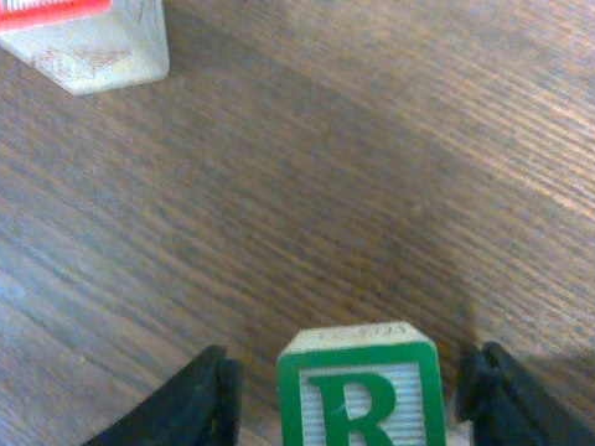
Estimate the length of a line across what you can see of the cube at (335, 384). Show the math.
True size: about 3.0 cm
Edge pixels: (279, 384), (440, 384)
Apparent size = 440 - 279 = 161 px
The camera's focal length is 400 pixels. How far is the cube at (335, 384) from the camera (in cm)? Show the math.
Depth = focal length * true size / apparent size = 400 * 3.0 / 161 = 7.5 cm
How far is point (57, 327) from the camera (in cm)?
11.0
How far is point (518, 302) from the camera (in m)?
0.10
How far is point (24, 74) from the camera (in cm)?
12.1
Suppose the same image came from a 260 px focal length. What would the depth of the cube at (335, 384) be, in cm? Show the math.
Depth = focal length * true size / apparent size = 260 * 3.0 / 161 = 4.8 cm
